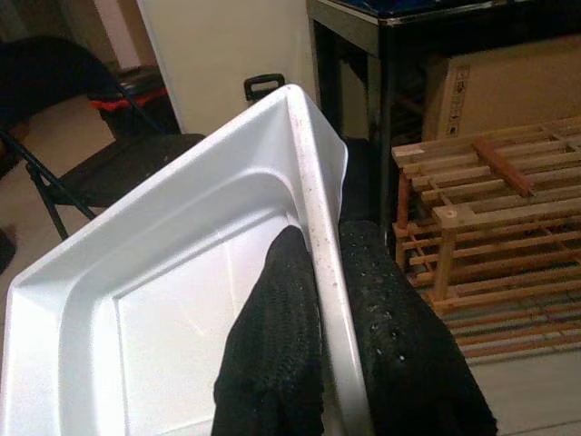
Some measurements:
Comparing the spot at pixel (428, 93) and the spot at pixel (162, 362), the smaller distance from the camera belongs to the spot at pixel (162, 362).
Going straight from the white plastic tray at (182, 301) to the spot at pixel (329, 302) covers 107 millimetres.
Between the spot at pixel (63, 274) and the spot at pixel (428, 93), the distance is 661 millimetres.
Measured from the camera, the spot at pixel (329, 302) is 69 millimetres away.
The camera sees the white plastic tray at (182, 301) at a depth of 158 millimetres.
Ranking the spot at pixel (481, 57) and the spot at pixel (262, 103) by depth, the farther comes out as the spot at pixel (481, 57).
